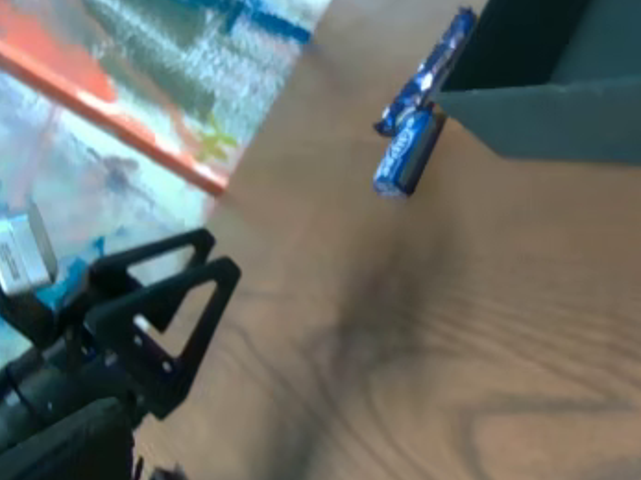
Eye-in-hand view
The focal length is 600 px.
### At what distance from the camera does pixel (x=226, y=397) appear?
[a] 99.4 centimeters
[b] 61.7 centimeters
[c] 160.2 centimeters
b

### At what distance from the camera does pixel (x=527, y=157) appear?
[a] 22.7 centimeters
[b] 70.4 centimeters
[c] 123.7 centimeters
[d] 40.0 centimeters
d

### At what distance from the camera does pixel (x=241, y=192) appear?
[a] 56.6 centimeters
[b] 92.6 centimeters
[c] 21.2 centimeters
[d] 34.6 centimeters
b

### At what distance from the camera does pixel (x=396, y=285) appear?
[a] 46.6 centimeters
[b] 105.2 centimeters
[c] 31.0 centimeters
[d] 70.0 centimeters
a

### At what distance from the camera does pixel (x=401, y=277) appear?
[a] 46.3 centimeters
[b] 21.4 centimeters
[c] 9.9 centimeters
a

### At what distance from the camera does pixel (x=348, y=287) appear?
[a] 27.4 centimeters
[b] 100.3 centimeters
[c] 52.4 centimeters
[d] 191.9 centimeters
c

